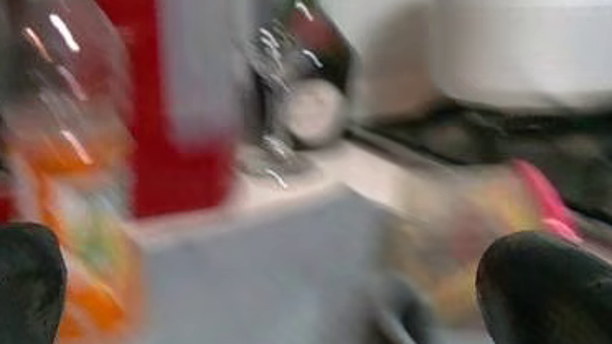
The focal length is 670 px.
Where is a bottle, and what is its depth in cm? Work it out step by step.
Location: (61, 56)
Endpoints: (2, 140), (127, 131)
Apparent span = √((127 − 2)² + (140 − 131)²) = 125 px
Real span ≈ 5.4 cm
Distance from the camera = focal length × real span / apparent span = 670 × 5.4 / 125 = 28.9 cm
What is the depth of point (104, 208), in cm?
29.6
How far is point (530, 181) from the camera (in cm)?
30.4
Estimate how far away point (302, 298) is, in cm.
34.3
